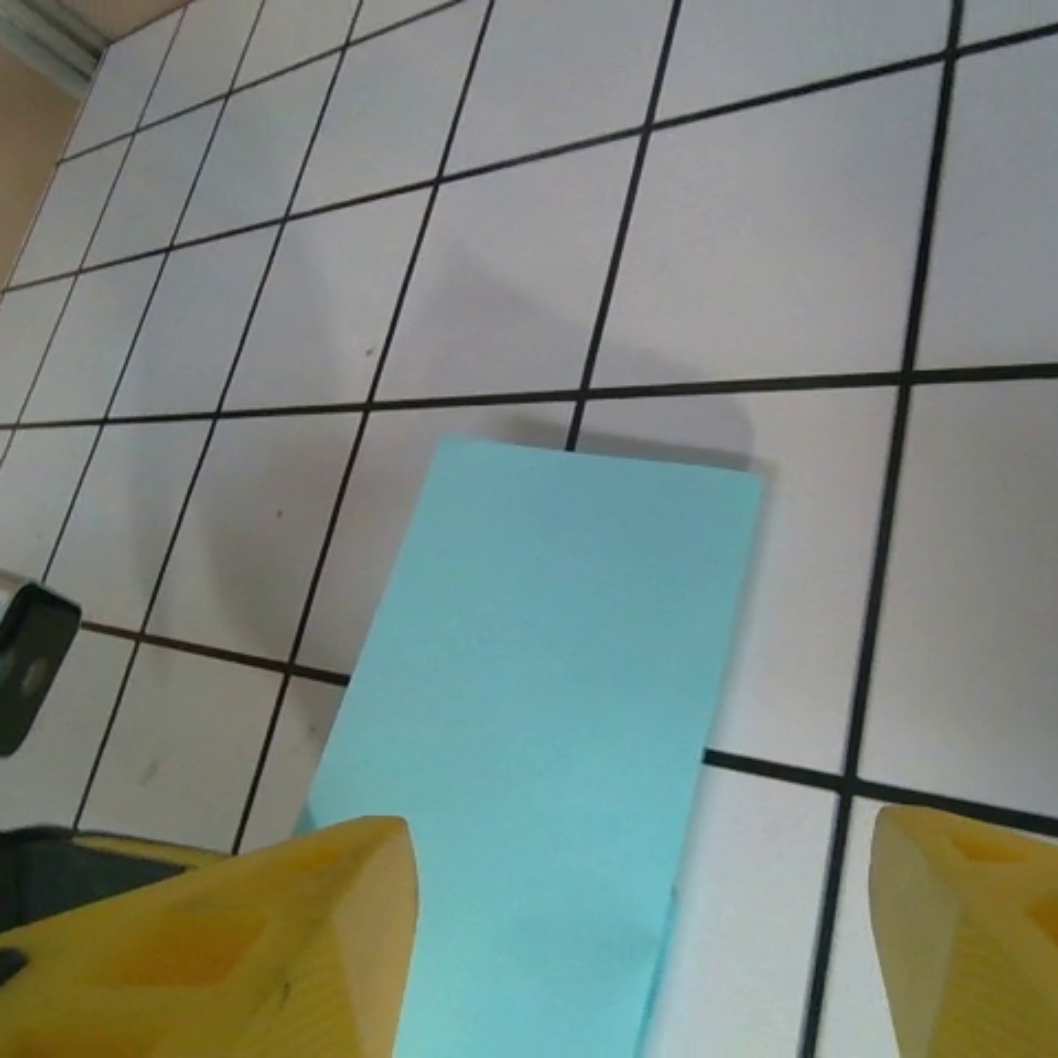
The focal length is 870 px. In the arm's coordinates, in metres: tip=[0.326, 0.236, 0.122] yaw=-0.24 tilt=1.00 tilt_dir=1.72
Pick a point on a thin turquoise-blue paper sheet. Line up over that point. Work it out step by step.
Thin turquoise-blue paper sheet: pixel (534, 695)
Spot straight below the gripper: (911, 893)
Error right in the image ≈ -0.087 m
Error up in the image ≈ 0.051 m
Image right, in the arm's axes = (cos(yaw), sin(yaw)) = (cos(-0.24), sin(-0.24)) = (0.971, -0.238)
Image up, in the arm's axes = (-sin(yaw), cos(yaw)) = (0.238, 0.971)
Move = error right · image right + error up · image up = -0.087 · (0.971, -0.238) + 0.051 · (0.238, 0.971) = (-0.072, 0.070) m
Goal = tip + move = (0.326, 0.236) + (-0.072, 0.070) = (0.254, 0.306) m
Length of the move = √((-0.072)² + 0.070²) = 0.100 m
Lined up before moving (within 0.02 m)? 0.100 ≥ 0.02, so no
